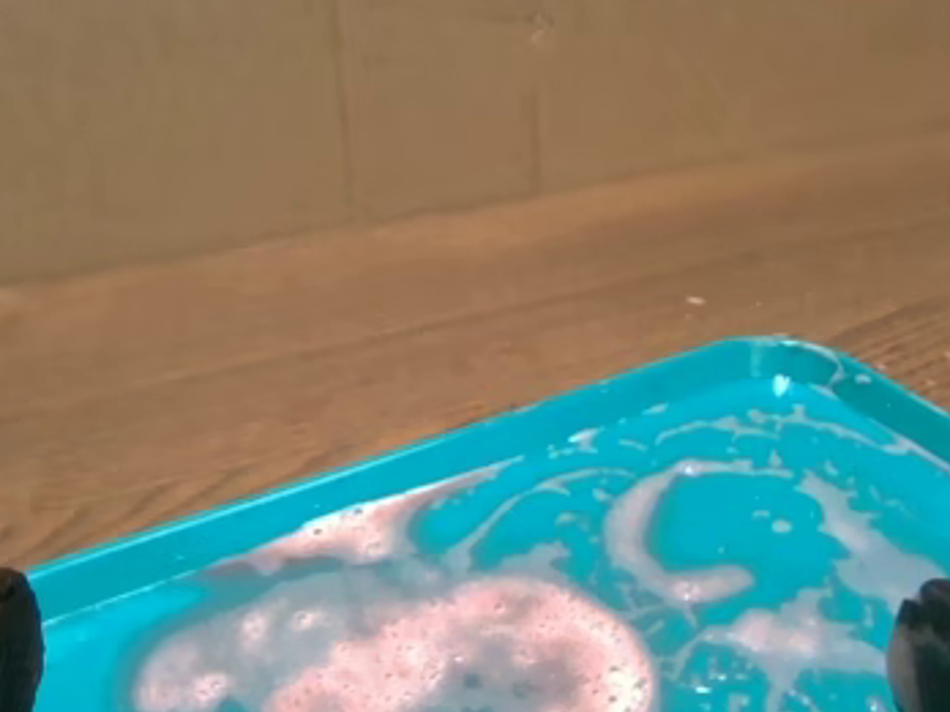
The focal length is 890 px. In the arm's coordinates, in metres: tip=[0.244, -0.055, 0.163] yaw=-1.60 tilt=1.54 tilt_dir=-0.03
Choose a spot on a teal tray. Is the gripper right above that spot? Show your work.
Teal tray: pixel (560, 604)
Going straight down, the gripper lands: below the picture
Offset right in the picture ~ 0.030 m
Offset up in the picture ~ 0.162 m
Picture right, in the arm's axes = (cos(yaw), sin(yaw)) = (cos(-1.60), sin(-1.60)) = (-0.029, -1.000)
Picture up, in the arm's axes = (-sin(yaw), cos(yaw)) = (1.000, -0.029)
Move = offset right * picture right + offset up * picture up = 0.030 * (-0.029, -1.000) + 0.162 * (1.000, -0.029) = (0.161, -0.035) m
Goal = tip + move = (0.244, -0.055) + (0.161, -0.035) = (0.405, -0.090) m
Distance to move = sqrt(0.161**2 + (-0.035)**2) = 0.165 m
Lined up (within 0.02 m)? 0.165 >= 0.02, so no
